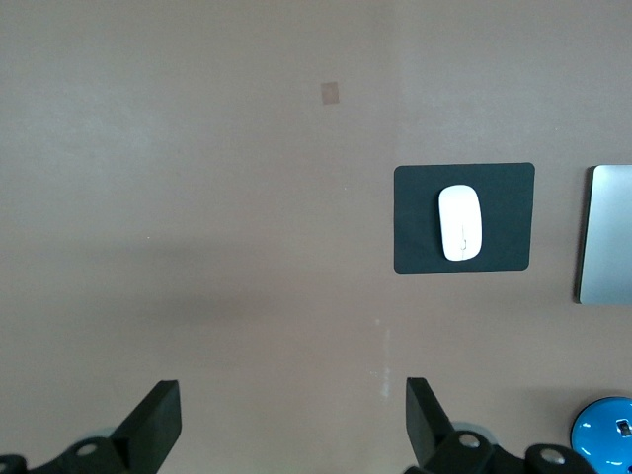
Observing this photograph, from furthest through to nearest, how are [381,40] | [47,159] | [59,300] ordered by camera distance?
[59,300]
[47,159]
[381,40]

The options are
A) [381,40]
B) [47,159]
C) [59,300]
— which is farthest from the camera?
[59,300]

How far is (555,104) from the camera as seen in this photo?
0.538 m

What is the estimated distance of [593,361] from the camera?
0.608 m

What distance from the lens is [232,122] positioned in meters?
0.548

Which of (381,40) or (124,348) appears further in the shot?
(124,348)

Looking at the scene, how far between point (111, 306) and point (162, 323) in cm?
8.5

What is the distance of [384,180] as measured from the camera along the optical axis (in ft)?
1.839

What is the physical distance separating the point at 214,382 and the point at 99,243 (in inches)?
11.21

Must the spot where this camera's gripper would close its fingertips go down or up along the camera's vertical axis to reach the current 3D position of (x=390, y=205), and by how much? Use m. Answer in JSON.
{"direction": "up", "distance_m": 0.115}

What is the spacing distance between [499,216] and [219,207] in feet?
1.368

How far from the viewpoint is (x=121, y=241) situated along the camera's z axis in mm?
582

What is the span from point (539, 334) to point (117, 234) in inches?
26.61

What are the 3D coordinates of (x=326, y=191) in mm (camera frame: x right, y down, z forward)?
(11, -74, 564)

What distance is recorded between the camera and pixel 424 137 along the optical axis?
1.801ft

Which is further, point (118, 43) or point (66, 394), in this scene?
point (66, 394)

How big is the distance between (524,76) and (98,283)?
70.3 cm

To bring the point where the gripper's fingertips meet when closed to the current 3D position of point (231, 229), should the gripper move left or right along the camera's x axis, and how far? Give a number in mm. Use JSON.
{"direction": "left", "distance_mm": 121}

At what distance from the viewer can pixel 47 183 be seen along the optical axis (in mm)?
567

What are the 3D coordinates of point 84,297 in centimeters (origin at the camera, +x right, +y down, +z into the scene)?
(-37.0, 8.9, 59.9)

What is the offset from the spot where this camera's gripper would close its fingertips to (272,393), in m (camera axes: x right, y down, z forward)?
(-0.067, 0.187, 0.460)

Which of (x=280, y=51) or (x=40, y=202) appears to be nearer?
(x=280, y=51)

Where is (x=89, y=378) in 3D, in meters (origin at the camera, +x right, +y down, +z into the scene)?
(-0.378, 0.226, 0.624)

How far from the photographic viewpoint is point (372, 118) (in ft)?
1.788

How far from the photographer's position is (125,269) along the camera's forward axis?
0.590 metres

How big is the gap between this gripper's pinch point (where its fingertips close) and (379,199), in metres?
0.432

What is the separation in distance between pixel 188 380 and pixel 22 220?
1.165 ft
